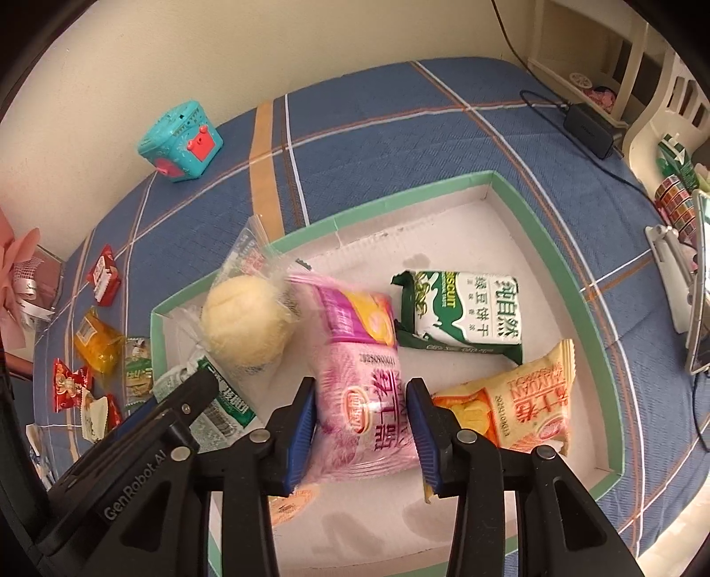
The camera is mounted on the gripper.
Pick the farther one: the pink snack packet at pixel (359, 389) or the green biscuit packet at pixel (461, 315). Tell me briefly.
The more distant is the green biscuit packet.
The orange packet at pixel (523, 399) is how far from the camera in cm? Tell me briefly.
11.1 centimetres or so.
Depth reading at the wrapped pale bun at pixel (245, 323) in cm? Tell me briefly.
14.0 centimetres or so.
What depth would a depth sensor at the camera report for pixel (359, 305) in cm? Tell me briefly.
I'd say 13.2 centimetres.
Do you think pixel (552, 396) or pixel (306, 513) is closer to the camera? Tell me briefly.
Pixel (552, 396) is closer.
